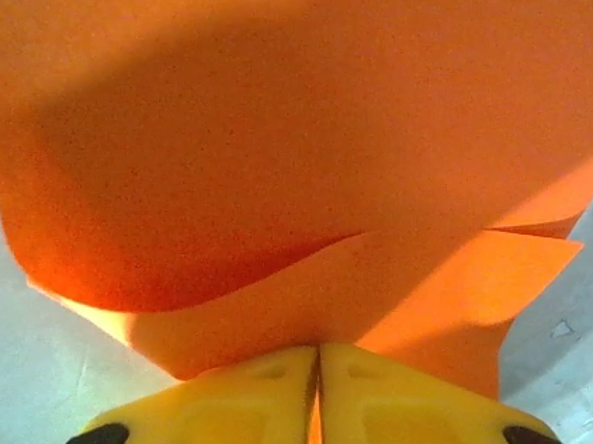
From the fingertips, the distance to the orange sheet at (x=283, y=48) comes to 5.8 centimetres.
